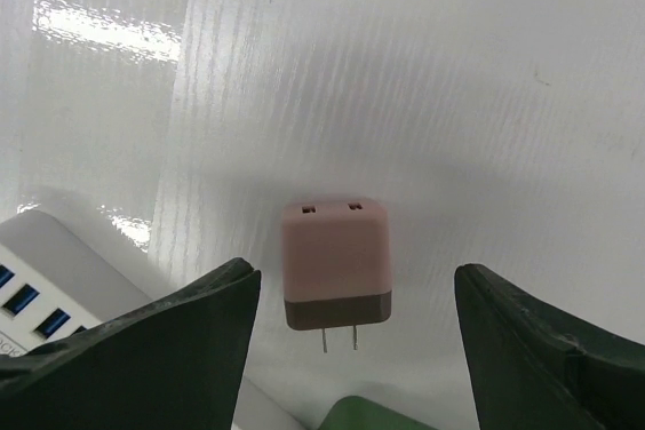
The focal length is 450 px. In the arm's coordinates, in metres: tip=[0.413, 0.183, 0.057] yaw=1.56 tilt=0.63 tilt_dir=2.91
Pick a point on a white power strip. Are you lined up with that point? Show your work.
White power strip: at (54, 278)
Going straight down, the gripper lands at: (349, 254)
Error right in the image ≈ -0.099 m
Error up in the image ≈ -0.002 m
Image right, in the arm's axes = (cos(yaw), sin(yaw)) = (cos(1.56), sin(1.56)) = (0.011, 1.000)
Image up, in the arm's axes = (-sin(yaw), cos(yaw)) = (-1.000, 0.011)
Move = error right · image right + error up · image up = -0.099 · (0.011, 1.000) + (-0.002) · (-1.000, 0.011) = (0.001, -0.099) m
Goal = tip + move = (0.413, 0.183) + (0.001, -0.099) = (0.414, 0.084) m
Distance to move = √(0.001² + (-0.099)²) = 0.099 m
Lined up (within 0.02 m)? 0.099 ≥ 0.02, so no
